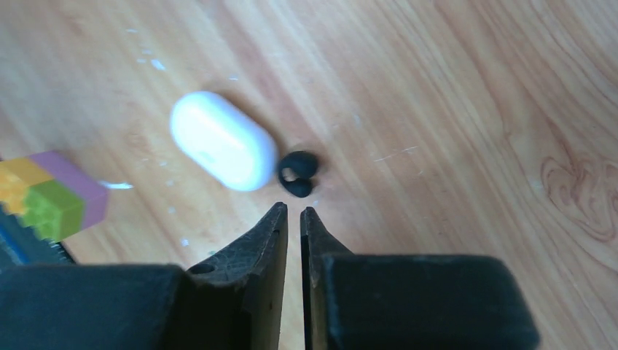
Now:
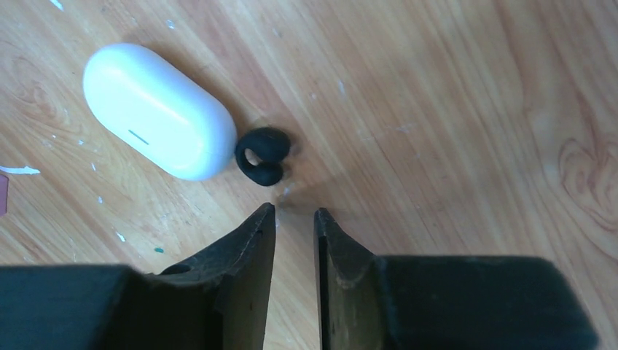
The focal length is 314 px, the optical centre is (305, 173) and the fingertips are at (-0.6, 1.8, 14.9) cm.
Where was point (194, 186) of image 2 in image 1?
[244, 198]
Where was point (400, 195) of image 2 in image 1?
[408, 206]
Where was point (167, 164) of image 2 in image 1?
[226, 177]
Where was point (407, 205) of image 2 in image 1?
[415, 215]
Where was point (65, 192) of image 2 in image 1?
[147, 203]
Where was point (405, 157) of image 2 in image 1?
[410, 174]
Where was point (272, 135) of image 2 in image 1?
[305, 157]
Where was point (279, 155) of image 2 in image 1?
[310, 172]
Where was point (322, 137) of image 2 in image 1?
[344, 158]
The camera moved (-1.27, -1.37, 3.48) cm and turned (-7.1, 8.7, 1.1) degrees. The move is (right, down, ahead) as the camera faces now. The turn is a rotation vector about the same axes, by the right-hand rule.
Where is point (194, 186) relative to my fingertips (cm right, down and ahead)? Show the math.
In image 1: (244, 198)
Lens distortion: small
Without the rotation = (244, 198) rotated by (7.1, -8.7, -1.1) degrees = (193, 161)
Shift in y = 161 - 186 = -25 px
Pixels from centre = 161 - 173 = -12 px
Depth = (focal length × move down - pixels from centre × move ahead) / shift = (314 × (-1.37) - (-12) × 3.48) / (-25) = (-430.18 - (-41.76)) / (-25) = -388.42 / (-25) = 15.5 cm
Right of the camera = (x - centre x) × depth / focal length = (194 - 305) × 15.5 / 314 = -5.5 cm
Down from the camera = (y - centre y) × depth / focal length = (186 - 173) × 15.5 / 314 = 0.6 cm
Offset = (right, down, depth) - fingertips = (-5.5, 0.6, 15.5) - (-0.6, 1.8, 14.9) = (-4.9, -1.2, 0.6) cm
Between the fingers? maybe
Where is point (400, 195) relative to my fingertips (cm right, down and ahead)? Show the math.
In image 1: (408, 206)
Lens distortion: small
Without the rotation = (408, 206) rotated by (7.1, -8.7, -1.1) degrees = (357, 165)
Shift in x = 357 - 400 = -43 px
Pixels from centre = 357 - 305 = 52 px
Depth = (focal length × move right - pixels from centre × move ahead) / shift = (314 × (-1.27) - 52 × 3.48) / (-43) = (-398.78 - 180.96) / (-43) = -579.74 / (-43) = 13.5 cm
Right of the camera = (x - centre x) × depth / focal length = (400 - 305) × 13.5 / 314 = 4.1 cm
Down from the camera = (y - centre y) × depth / focal length = (195 - 173) × 13.5 / 314 = 0.9 cm
Offset = (right, down, depth) - fingertips = (4.1, 0.9, 13.5) - (-0.6, 1.8, 14.9) = (4.7, -0.9, -1.4) cm
Between the fingers? maybe
